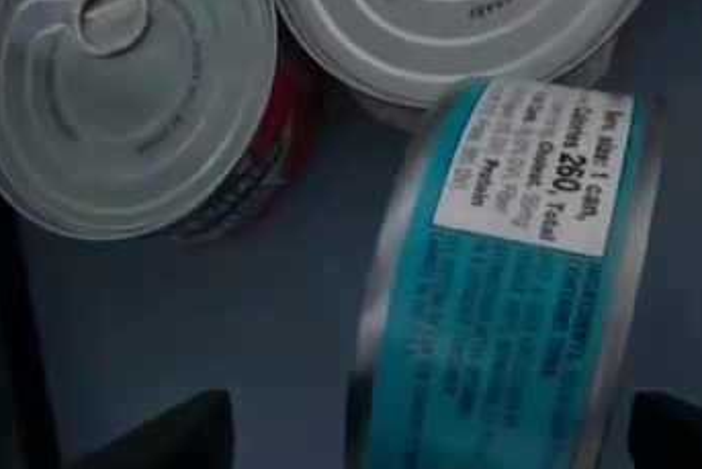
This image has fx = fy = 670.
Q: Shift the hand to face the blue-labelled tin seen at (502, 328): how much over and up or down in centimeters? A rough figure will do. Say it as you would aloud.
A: one centimetre right, two centimetres up
